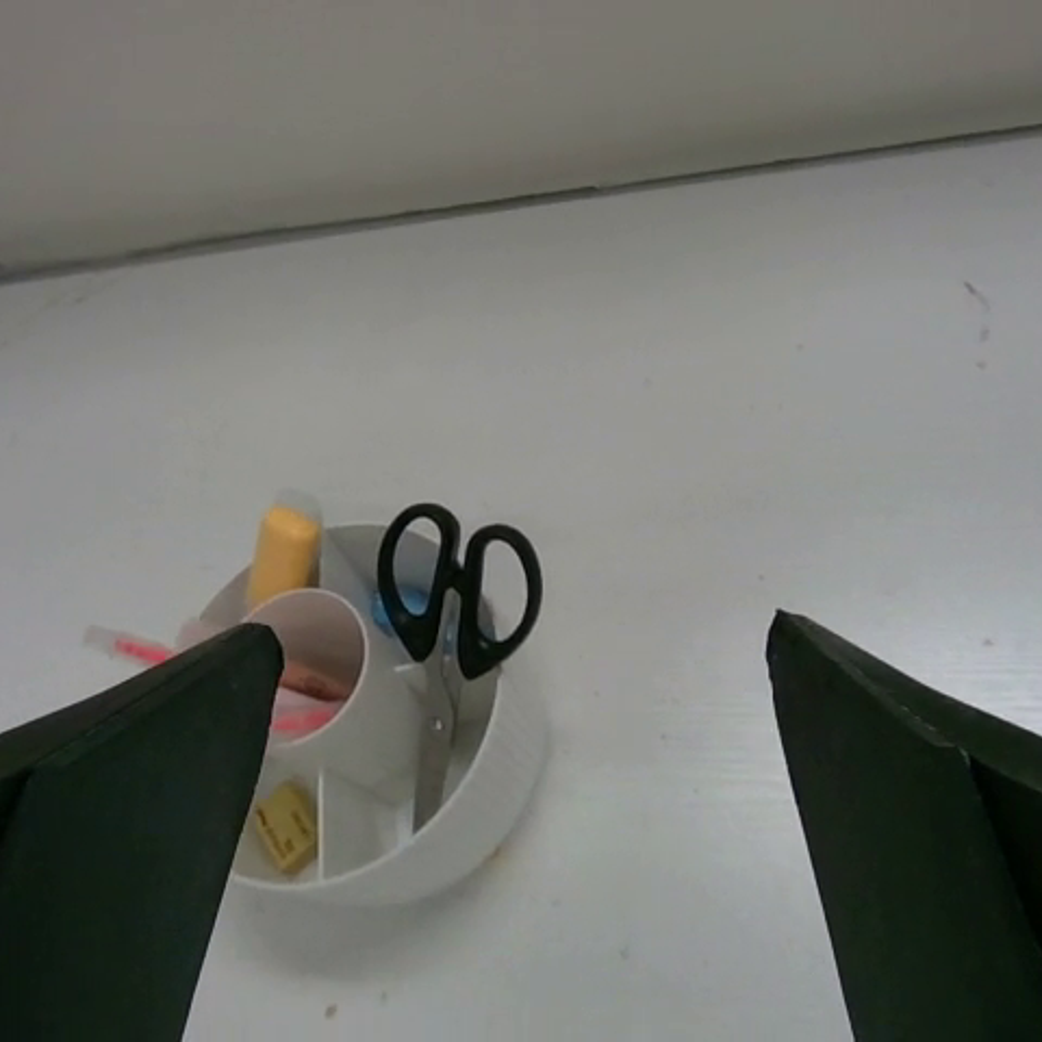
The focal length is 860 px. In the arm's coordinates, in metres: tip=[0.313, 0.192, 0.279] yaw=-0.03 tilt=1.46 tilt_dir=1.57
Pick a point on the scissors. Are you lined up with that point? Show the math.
Scissors: at (443, 634)
Where the gripper would land if it went straight down: (693, 894)
Error right in the picture: about -0.072 m
Error up in the picture: about 0.076 m
Picture right, in the arm's axes = (cos(yaw), sin(yaw)) = (cos(-0.03), sin(-0.03)) = (1.000, -0.030)
Picture up, in the arm's axes = (-sin(yaw), cos(yaw)) = (0.030, 1.000)
Move = error right * picture right + error up * picture up = -0.072 * (1.000, -0.030) + 0.076 * (0.030, 1.000) = (-0.070, 0.078) m
New position = tip + move = (0.313, 0.192) + (-0.070, 0.078) = (0.243, 0.270) m
Distance to move = sqrt((-0.070)^2 + 0.078^2) = 0.105 m
Lined up (within 0.02 m)? 0.105 >= 0.02, so no
